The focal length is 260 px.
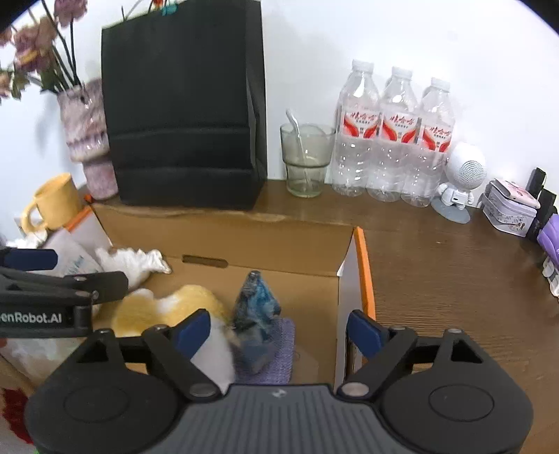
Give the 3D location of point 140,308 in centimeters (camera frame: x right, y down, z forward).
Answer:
(-11.3, 4.5, 18.1)

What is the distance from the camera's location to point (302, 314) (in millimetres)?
247

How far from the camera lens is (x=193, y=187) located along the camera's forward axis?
1.235ft

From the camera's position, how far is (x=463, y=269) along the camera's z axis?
296mm

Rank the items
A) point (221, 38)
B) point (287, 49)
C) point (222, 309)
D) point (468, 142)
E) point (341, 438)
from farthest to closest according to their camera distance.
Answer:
1. point (468, 142)
2. point (287, 49)
3. point (221, 38)
4. point (222, 309)
5. point (341, 438)

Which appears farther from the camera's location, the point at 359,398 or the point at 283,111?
the point at 283,111

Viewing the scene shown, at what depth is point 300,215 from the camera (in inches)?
15.33

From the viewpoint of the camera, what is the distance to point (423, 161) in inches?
14.16

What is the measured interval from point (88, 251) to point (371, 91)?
0.46 m

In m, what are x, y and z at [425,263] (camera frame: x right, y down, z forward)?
(0.188, 0.017, 0.305)

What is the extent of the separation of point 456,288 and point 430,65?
35.0 centimetres

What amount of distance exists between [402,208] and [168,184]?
1.279 ft

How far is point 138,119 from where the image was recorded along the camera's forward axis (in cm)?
31.4

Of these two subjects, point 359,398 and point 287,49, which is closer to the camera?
point 359,398

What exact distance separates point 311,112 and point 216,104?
17.3 cm

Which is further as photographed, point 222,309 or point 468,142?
point 468,142

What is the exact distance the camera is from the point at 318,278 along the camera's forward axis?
0.918 feet

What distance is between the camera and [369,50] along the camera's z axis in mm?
299

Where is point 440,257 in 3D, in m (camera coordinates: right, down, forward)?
(0.219, 0.009, 0.314)

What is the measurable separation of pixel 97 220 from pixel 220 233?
185mm

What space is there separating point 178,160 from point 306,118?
0.22 metres

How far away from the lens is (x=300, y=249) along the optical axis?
0.26 m

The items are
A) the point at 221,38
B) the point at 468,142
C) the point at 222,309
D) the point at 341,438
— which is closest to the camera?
the point at 341,438
